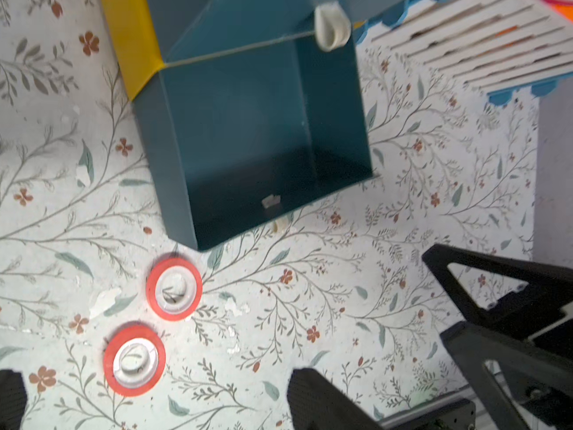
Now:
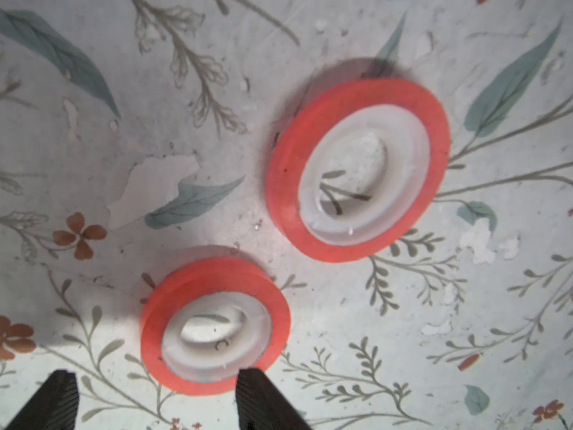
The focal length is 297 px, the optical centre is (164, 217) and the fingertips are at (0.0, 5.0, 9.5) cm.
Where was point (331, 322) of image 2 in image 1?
[186, 352]
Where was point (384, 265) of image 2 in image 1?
[199, 321]
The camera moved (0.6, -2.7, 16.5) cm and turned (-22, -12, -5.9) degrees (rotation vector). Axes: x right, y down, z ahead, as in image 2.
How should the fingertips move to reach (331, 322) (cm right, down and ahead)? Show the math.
In image 1: (186, 352)
Lens distortion: small
Without the rotation = (186, 352) rotated by (22, 12, 5.9) degrees = (238, 236)
Disparity in x = 238 - 331 = -93 px
Pixels from centre = 238 - 164 = 74 px
Depth = (focal length * move right - pixels from centre * move ahead) / disparity = (297 * 0.6 - 74 * 16.5) / (-93) = (178.2 - 1221) / (-93) = -1042.8 / (-93) = 11.2 cm
Right of the camera ~ 6.4 cm
Down from the camera ~ 3.8 cm
From the fingertips = (right, down, depth) - fingertips = (6.4, 3.8, 11.2) - (0.0, 5.0, 9.5) = (6.4, -1.2, 1.7) cm
Between the fingers? no
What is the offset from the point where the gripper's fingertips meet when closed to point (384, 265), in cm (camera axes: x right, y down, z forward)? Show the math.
In image 1: (199, 321)
Lens distortion: small
Without the rotation = (199, 321) rotated by (22, 12, 5.9) degrees = (256, 211)
Disparity in x = 256 - 384 = -128 px
Pixels from centre = 256 - 164 = 92 px
Depth = (focal length * move right - pixels from centre * move ahead) / disparity = (297 * 0.6 - 92 * 16.5) / (-128) = (178.2 - 1518) / (-128) = -1339.8 / (-128) = 10.5 cm
Right of the camera ~ 7.9 cm
Down from the camera ~ 1.6 cm
From the fingertips = (right, down, depth) - fingertips = (7.9, 1.6, 10.5) - (0.0, 5.0, 9.5) = (7.9, -3.4, 1.0) cm
Between the fingers? no
